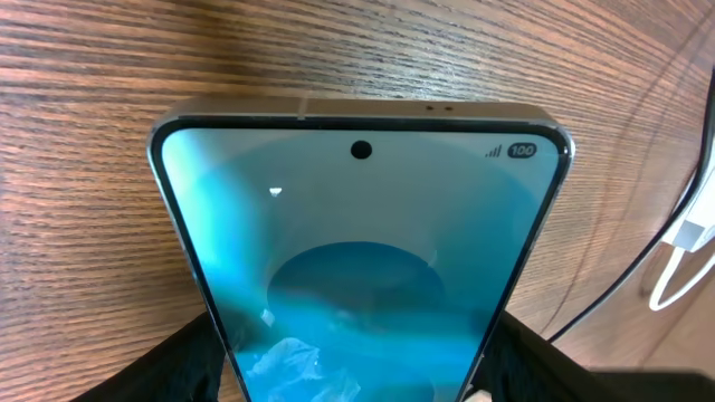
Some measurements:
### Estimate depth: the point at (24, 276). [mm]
76

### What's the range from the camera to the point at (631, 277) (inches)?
13.3

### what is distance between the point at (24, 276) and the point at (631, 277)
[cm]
42.4

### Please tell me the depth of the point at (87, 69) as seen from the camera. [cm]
6.5

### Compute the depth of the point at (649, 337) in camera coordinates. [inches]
22.9

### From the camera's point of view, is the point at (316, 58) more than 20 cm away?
No.

